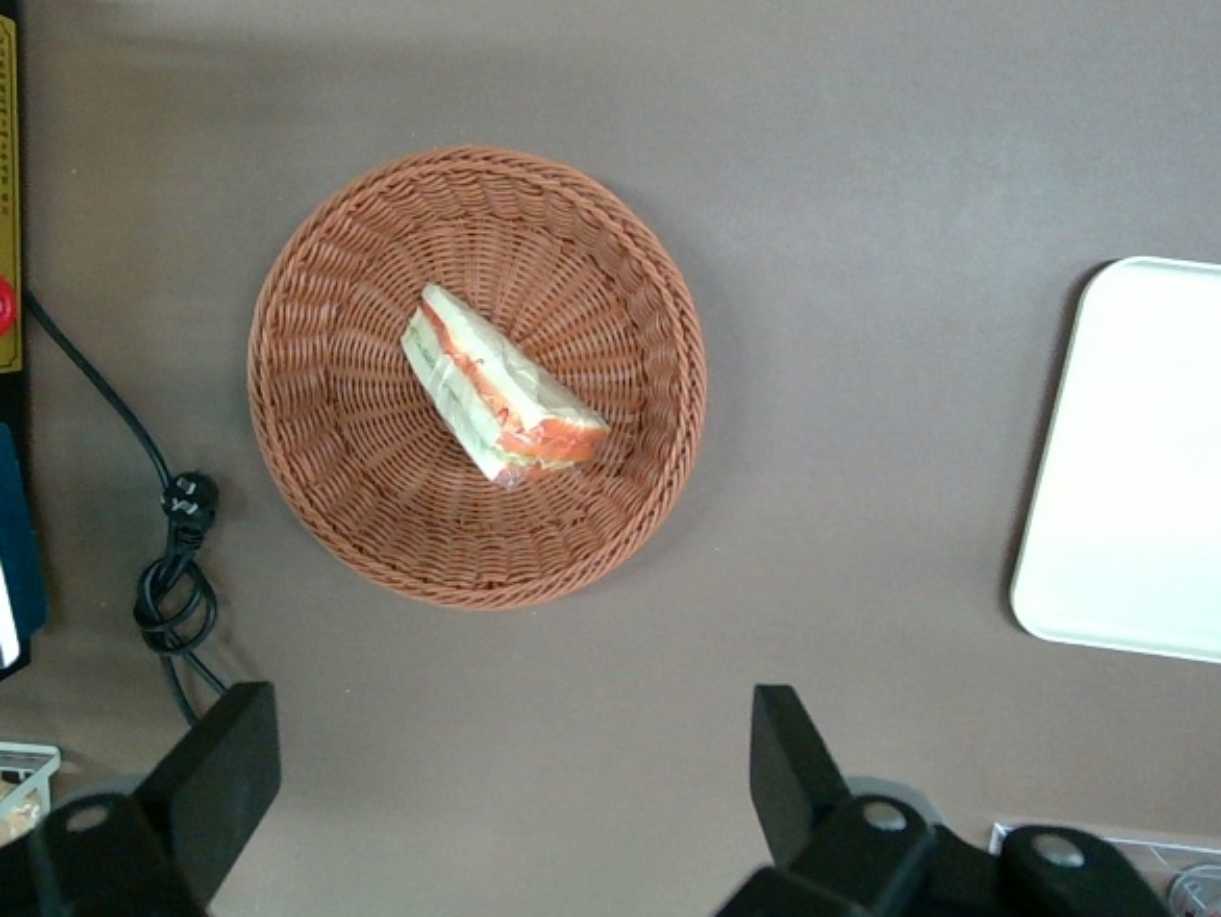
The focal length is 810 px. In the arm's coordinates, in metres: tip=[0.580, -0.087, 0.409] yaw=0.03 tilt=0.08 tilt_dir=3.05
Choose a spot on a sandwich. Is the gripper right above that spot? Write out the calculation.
Sandwich: pixel (503, 388)
Going straight down, the gripper lands at: (601, 430)
Offset right in the picture ~ -0.052 m
Offset up in the picture ~ 0.035 m
Picture right, in the arm's axes = (cos(yaw), sin(yaw)) = (cos(0.03), sin(0.03)) = (1.000, 0.030)
Picture up, in the arm's axes = (-sin(yaw), cos(yaw)) = (-0.030, 1.000)
Move = offset right * picture right + offset up * picture up = -0.052 * (1.000, 0.030) + 0.035 * (-0.030, 1.000) = (-0.053, 0.033) m
Goal = tip + move = (0.580, -0.087) + (-0.053, 0.033) = (0.527, -0.054) m
Length of the move = sqrt((-0.053)**2 + 0.033**2) = 0.062 m
Lined up (within 0.02 m)? 0.062 >= 0.02, so no
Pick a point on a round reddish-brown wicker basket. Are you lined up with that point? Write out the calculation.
Round reddish-brown wicker basket: pixel (328, 469)
Going straight down, the gripper lands at: (601, 430)
Offset right in the picture ~ -0.187 m
Offset up in the picture ~ -0.028 m
Picture right, in the arm's axes = (cos(yaw), sin(yaw)) = (cos(0.03), sin(0.03)) = (1.000, 0.030)
Picture up, in the arm's axes = (-sin(yaw), cos(yaw)) = (-0.030, 1.000)
Move = offset right * picture right + offset up * picture up = -0.187 * (1.000, 0.030) + (-0.028) * (-0.030, 1.000) = (-0.186, -0.034) m
Goal = tip + move = (0.580, -0.087) + (-0.186, -0.034) = (0.394, -0.121) m
Length of the move = sqrt((-0.186)**2 + (-0.034)**2) = 0.189 m
Lined up (within 0.02 m)? 0.189 >= 0.02, so no
